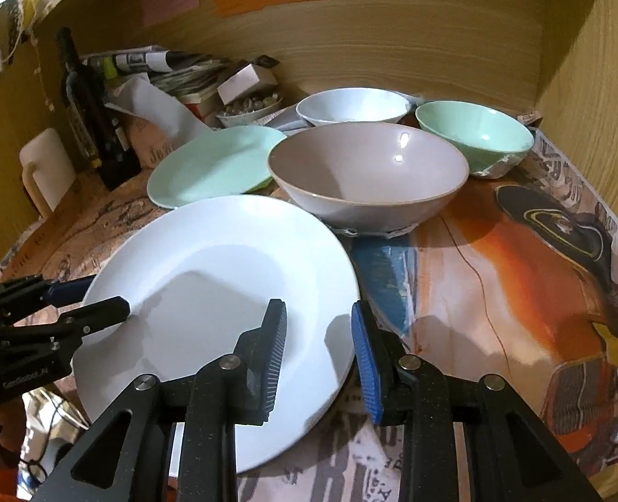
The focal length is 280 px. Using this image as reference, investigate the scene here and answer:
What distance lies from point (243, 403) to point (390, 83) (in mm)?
441

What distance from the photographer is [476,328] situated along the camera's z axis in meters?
0.142

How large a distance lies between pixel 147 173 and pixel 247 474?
39.8 cm

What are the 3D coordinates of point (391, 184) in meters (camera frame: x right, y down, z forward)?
(0.075, -0.061, 0.247)

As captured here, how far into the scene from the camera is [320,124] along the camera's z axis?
0.925 ft

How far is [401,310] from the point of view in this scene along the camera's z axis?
0.530 ft

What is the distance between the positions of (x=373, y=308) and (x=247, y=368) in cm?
10.5

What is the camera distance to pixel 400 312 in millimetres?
160

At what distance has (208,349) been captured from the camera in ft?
0.509

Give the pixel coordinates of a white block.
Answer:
(47,170)

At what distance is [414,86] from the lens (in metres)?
0.354

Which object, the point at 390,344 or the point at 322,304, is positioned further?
the point at 322,304

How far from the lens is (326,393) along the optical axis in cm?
11.2

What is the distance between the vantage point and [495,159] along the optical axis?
0.217m

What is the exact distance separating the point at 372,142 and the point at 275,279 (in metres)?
0.167

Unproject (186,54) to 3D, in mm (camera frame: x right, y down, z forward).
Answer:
(-204, -319, 351)

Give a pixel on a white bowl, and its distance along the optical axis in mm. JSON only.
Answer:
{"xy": [351, 105], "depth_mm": 365}

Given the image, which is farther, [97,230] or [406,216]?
[97,230]

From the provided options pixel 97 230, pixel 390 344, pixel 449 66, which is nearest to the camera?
pixel 390 344

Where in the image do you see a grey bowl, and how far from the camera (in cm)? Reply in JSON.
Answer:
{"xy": [370, 175], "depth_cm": 25.9}

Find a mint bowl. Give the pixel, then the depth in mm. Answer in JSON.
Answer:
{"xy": [475, 133], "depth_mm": 298}
